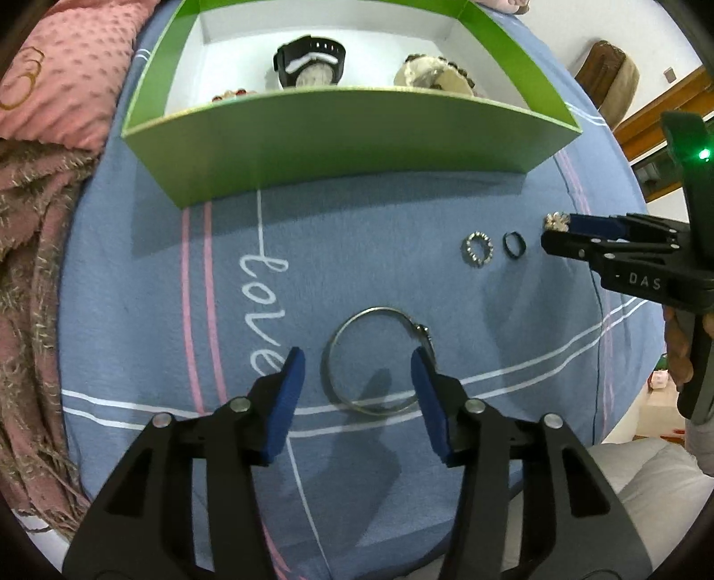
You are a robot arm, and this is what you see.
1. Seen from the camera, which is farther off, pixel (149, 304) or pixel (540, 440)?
Pixel (149, 304)
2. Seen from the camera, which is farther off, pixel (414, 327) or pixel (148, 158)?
Pixel (414, 327)
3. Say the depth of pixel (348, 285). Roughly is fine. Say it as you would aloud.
Fifteen centimetres
